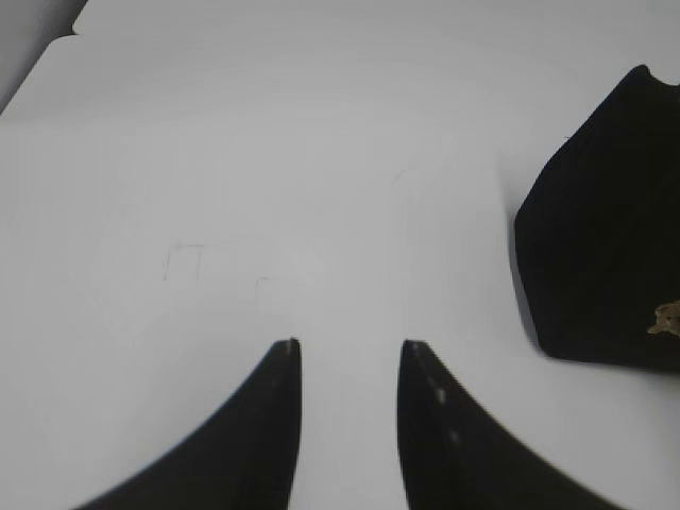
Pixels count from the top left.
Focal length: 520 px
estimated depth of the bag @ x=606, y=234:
35.6cm
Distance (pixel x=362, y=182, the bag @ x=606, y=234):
24.7cm
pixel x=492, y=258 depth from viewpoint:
47.6cm
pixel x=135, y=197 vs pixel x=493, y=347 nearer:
pixel x=493, y=347
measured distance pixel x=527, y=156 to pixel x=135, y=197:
41.3cm
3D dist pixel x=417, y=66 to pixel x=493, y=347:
42.3cm
